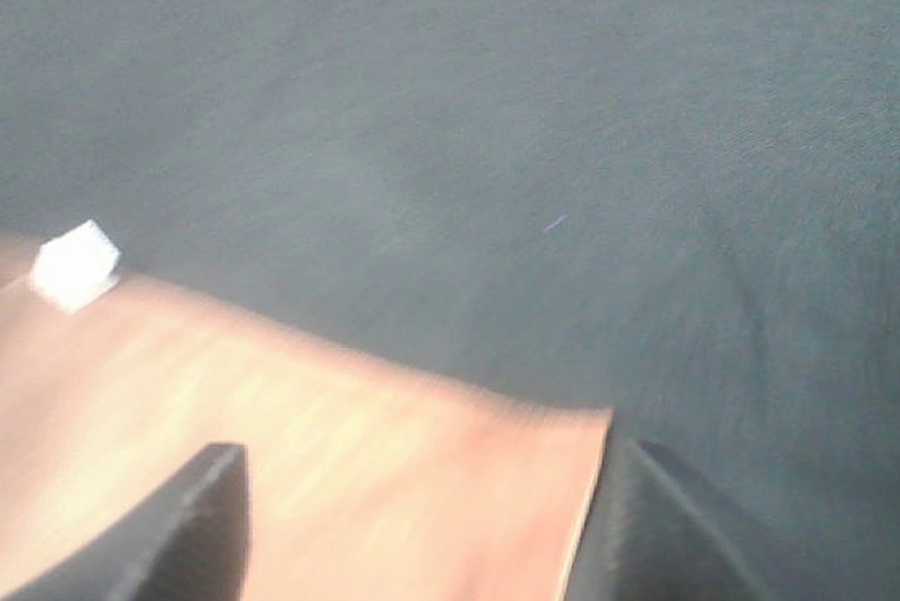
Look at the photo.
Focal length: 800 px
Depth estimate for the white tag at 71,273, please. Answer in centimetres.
approximately 41.0 centimetres
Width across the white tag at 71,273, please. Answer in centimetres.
approximately 4.2 centimetres
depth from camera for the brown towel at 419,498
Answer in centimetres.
approximately 33.2 centimetres
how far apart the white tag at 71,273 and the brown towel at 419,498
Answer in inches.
approximately 8.5 inches
